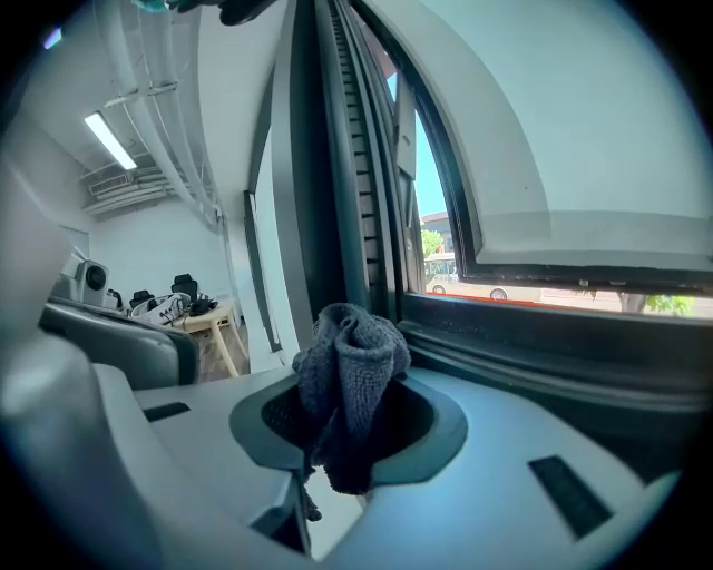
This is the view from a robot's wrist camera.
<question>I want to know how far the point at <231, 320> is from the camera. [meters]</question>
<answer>1.330 m</answer>
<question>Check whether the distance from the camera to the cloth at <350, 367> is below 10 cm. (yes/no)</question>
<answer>yes</answer>
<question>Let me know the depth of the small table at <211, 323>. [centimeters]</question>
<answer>90.0 cm</answer>
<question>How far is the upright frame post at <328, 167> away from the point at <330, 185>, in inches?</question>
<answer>0.6 in</answer>
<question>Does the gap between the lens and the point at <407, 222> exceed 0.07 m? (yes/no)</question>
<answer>yes</answer>
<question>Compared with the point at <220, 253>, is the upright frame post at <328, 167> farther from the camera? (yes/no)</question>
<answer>no</answer>
